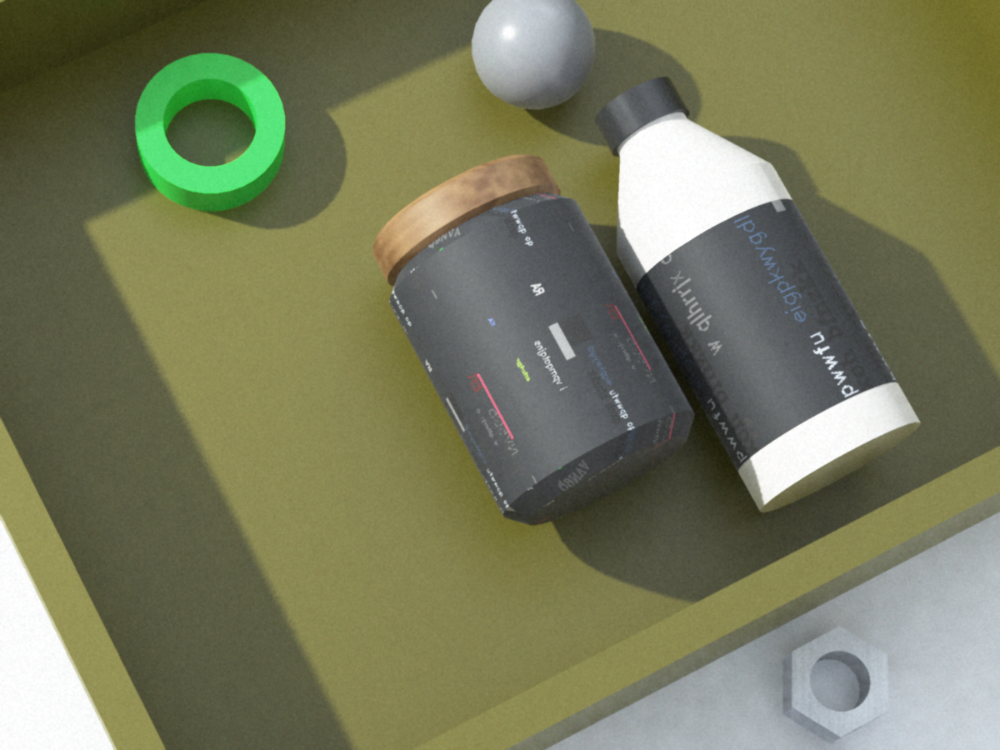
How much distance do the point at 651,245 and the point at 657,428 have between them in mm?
69

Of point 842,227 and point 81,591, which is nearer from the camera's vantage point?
point 81,591

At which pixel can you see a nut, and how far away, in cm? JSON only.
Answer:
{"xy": [862, 666], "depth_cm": 90.7}

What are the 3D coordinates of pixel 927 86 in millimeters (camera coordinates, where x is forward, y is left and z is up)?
(976, -153, 103)

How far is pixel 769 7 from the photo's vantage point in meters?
0.979

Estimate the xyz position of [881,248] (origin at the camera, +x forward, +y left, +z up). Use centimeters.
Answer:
(95.8, -13.4, 4.4)

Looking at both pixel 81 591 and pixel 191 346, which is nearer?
pixel 81 591

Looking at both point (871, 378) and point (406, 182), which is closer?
point (871, 378)

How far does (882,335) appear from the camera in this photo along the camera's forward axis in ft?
3.114

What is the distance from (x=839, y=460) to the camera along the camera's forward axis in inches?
34.84

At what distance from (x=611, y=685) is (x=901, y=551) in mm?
114

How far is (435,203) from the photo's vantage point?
2.885ft

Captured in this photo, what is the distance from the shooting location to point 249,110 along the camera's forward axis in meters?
0.944

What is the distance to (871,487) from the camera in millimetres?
934

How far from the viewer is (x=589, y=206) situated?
953 mm

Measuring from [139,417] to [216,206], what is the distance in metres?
0.078

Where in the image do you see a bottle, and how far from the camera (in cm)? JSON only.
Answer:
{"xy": [747, 302], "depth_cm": 88.6}

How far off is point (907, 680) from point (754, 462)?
0.319 feet

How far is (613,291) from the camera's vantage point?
34.79 inches
